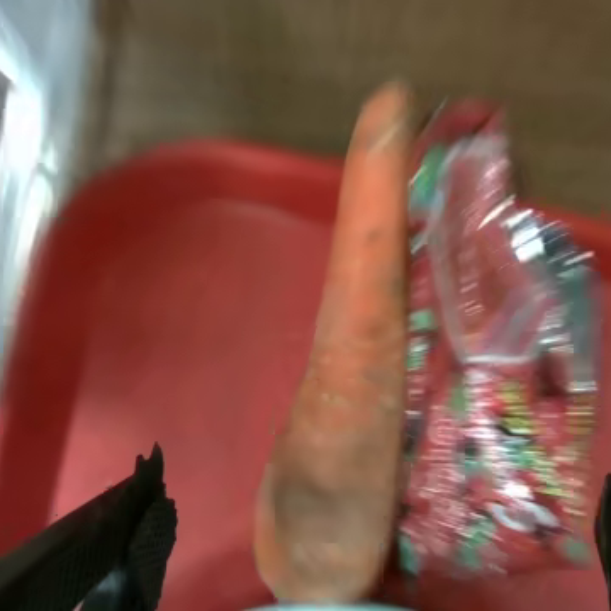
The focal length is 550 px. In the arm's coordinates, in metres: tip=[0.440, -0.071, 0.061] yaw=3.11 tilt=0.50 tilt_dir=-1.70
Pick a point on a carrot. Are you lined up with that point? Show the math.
Carrot: at (328, 489)
Spot straight below the gripper: (371, 451)
Gap right in the picture ≈ -0.011 m
Gap up in the picture ≈ -0.008 m
Picture right, in the arm's axes = (cos(yaw), sin(yaw)) = (cos(3.11), sin(3.11)) = (-1.000, 0.032)
Picture up, in the arm's axes = (-sin(yaw), cos(yaw)) = (-0.032, -1.000)
Move = gap right · picture right + gap up · picture up = -0.011 · (-1.000, 0.032) + (-0.008) · (-0.032, -1.000) = (0.011, 0.008) m
Target = tip + move = (0.440, -0.071) + (0.011, 0.008) = (0.451, -0.063) m
Distance to move = √(0.011² + 0.008²) = 0.014 m
Lined up (within 0.02 m)? 0.014 < 0.02, so yes
